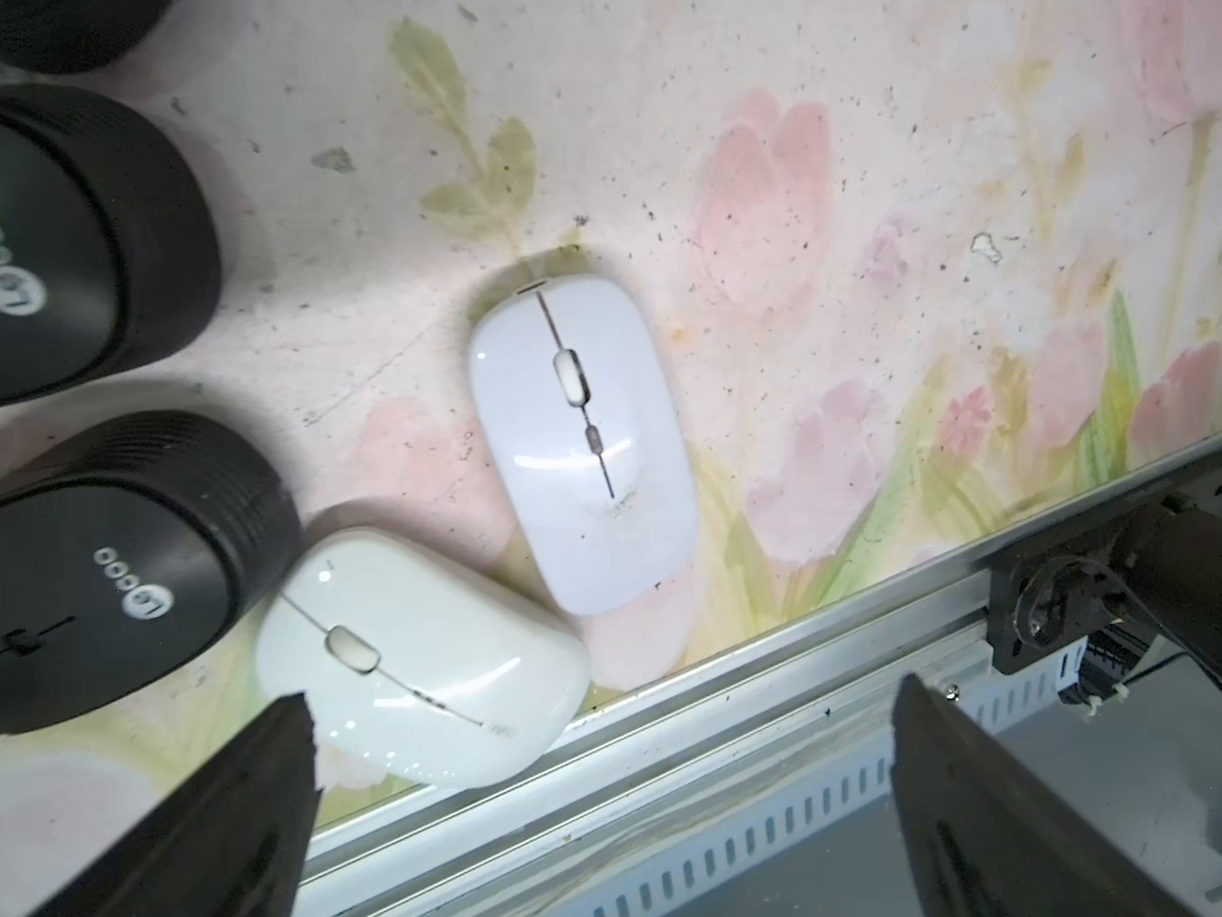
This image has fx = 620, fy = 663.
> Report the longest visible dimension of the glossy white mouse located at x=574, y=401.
10.8 centimetres.
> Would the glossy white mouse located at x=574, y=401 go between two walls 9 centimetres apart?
Yes.
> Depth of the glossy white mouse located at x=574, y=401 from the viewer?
17.9 centimetres.
